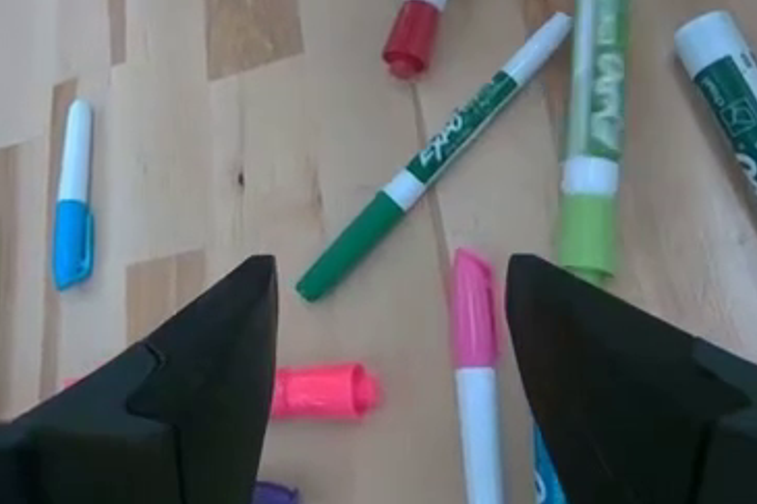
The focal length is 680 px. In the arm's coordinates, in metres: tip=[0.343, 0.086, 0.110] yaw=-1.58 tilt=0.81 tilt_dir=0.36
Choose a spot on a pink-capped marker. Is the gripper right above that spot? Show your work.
Pink-capped marker: at (471, 328)
Where the gripper would land: (494, 351)
Error right in the image ≈ -0.006 m
Error up in the image ≈ 0.007 m
Image right, in the arm's axes = (cos(yaw), sin(yaw)) = (cos(-1.58), sin(-1.58)) = (-0.009, -1.000)
Image up, in the arm's axes = (-sin(yaw), cos(yaw)) = (1.000, -0.009)
Move = error right · image right + error up · image up = -0.006 · (-0.009, -1.000) + 0.007 · (1.000, -0.009) = (0.007, 0.006) m
Target = tip + move = (0.343, 0.086) + (0.007, 0.006) = (0.350, 0.092) m
Distance to move = √(0.007² + 0.006²) = 0.009 m
Lined up (within 0.02 m)? 0.009 < 0.02, so yes
